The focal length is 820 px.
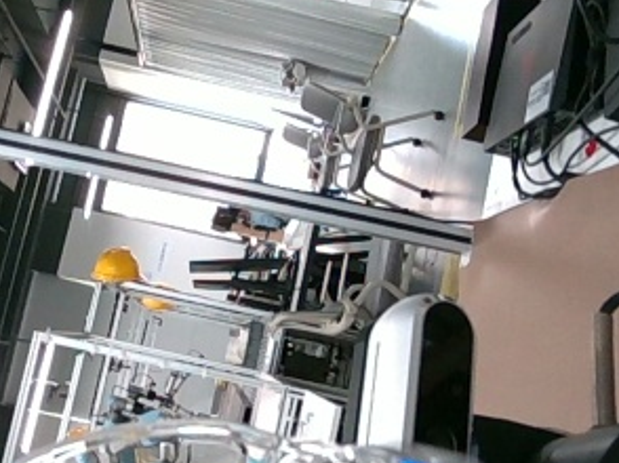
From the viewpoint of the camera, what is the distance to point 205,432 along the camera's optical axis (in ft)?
0.44

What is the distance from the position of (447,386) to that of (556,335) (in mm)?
736

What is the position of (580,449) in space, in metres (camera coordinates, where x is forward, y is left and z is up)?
(0.211, -0.069, -0.056)

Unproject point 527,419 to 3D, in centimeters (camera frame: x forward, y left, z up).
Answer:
(94.7, -25.1, -21.8)

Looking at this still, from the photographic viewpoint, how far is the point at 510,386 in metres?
1.02

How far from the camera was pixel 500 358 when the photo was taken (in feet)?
3.54

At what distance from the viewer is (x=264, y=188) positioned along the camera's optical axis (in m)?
1.29

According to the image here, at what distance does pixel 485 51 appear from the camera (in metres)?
1.28

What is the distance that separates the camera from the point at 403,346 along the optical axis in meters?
0.24

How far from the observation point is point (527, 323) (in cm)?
101.2

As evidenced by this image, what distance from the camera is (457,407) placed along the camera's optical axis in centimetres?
23.1

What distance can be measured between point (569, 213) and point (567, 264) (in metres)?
0.06

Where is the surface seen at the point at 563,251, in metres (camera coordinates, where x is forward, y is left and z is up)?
(0.962, -0.294, -0.024)

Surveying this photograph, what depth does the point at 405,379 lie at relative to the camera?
22.9 centimetres
